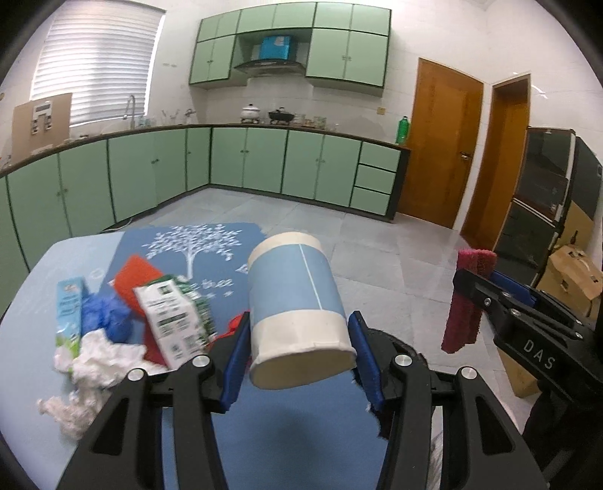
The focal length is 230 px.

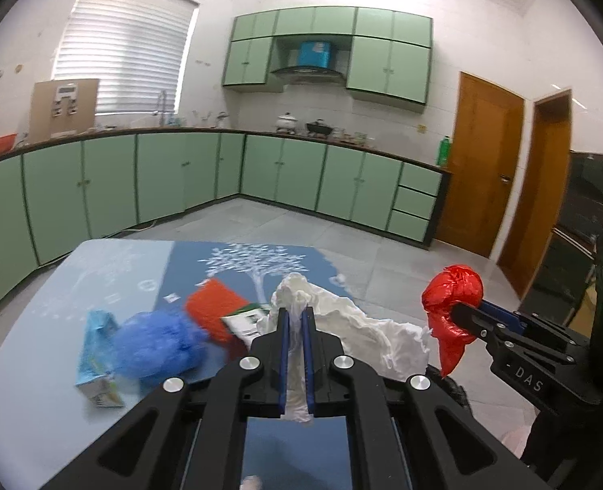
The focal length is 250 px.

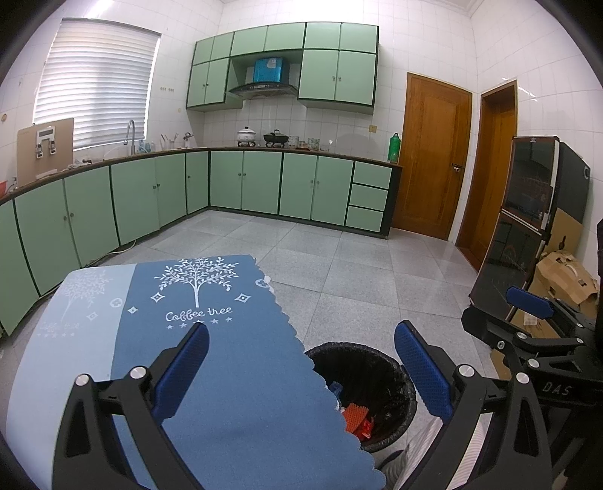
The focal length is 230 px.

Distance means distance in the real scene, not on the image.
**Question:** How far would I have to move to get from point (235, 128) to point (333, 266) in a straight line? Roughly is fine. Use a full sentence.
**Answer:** The straight-line distance between point (235, 128) and point (333, 266) is 236 centimetres.

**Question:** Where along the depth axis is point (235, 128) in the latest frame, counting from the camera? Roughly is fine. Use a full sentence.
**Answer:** The camera sees point (235, 128) in the latest frame at a depth of 269 centimetres.

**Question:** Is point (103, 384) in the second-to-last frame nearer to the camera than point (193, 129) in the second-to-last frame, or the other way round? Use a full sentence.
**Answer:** Of point (193, 129) in the second-to-last frame and point (103, 384) in the second-to-last frame, the lower depth value goes to point (103, 384) in the second-to-last frame.

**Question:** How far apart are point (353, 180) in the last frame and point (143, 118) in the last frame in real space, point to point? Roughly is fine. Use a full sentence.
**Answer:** Between point (353, 180) in the last frame and point (143, 118) in the last frame, the distance is 241 centimetres.

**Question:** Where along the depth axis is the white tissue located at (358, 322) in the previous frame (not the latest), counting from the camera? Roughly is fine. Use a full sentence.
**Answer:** The image puts the white tissue located at (358, 322) in the previous frame (not the latest) at a depth of 13 centimetres.

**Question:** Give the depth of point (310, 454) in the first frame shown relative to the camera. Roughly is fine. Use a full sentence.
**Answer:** The range from the camera to point (310, 454) in the first frame shown is 15 centimetres.

